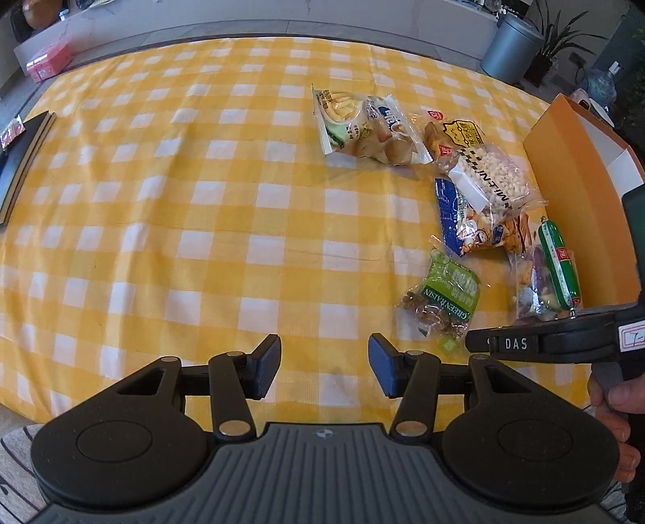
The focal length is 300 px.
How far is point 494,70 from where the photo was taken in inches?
45.72

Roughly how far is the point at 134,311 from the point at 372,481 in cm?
24.0

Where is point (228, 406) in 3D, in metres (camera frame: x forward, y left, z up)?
(0.070, 0.025, -0.036)

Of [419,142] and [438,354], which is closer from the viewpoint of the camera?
[438,354]

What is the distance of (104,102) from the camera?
30.4 centimetres

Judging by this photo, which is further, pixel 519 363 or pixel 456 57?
pixel 456 57

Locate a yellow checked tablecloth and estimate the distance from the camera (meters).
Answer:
(201, 201), 0.260 meters

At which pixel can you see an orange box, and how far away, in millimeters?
(572, 193), 267 millimeters

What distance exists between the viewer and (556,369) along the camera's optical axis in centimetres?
24.1

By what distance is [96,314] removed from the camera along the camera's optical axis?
20.8 cm

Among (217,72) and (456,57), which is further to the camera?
(456,57)

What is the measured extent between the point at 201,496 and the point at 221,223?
24.1 centimetres

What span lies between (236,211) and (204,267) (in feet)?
0.194

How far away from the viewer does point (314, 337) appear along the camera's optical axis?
229mm

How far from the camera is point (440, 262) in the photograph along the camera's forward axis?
23.7cm

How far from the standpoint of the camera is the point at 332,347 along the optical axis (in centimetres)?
22.8

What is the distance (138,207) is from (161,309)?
0.109 m

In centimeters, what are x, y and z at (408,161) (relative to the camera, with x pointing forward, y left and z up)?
(28.1, -8.4, 10.8)

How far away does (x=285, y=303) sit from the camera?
0.776 ft
